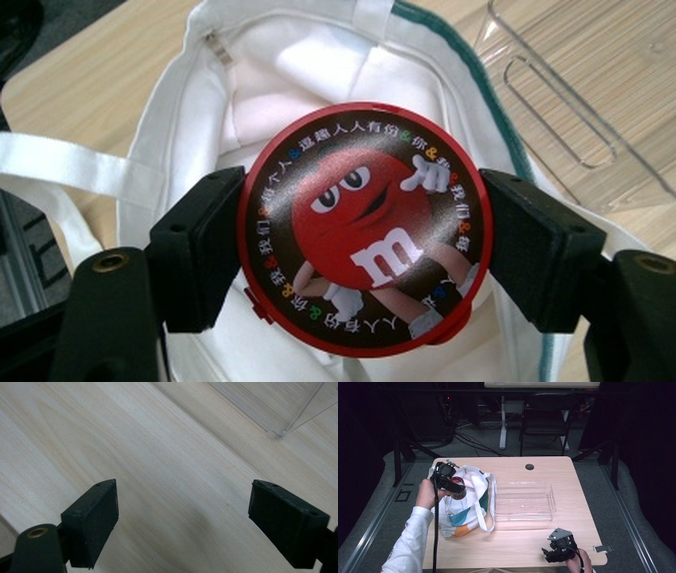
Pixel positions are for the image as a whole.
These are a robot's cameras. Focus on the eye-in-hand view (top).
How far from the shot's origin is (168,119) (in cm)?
22.5

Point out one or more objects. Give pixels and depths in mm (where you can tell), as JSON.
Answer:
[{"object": "tote bag", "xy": [264, 72], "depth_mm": 280}, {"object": "round tin", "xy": [364, 232]}]

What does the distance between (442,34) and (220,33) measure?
0.15 metres

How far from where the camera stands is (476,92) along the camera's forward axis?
20.0cm

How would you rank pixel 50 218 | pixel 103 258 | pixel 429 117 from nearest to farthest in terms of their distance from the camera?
pixel 103 258 < pixel 429 117 < pixel 50 218

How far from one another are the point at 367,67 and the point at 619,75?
201 mm

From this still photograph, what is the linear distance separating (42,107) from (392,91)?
0.34 meters

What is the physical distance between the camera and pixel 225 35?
24.9 cm

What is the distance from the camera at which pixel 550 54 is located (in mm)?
278

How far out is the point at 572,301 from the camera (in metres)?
0.07

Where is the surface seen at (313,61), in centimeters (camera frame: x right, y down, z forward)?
(-1.8, -9.5, 25.3)

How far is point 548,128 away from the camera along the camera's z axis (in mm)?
265

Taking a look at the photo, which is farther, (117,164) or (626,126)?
(626,126)

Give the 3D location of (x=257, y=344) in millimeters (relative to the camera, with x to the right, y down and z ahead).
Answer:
(-47, 90, 202)

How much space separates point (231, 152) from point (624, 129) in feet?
1.00

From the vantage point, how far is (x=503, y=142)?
0.601 ft

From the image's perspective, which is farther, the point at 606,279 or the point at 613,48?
the point at 613,48

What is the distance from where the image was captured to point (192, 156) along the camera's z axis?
9.36 inches
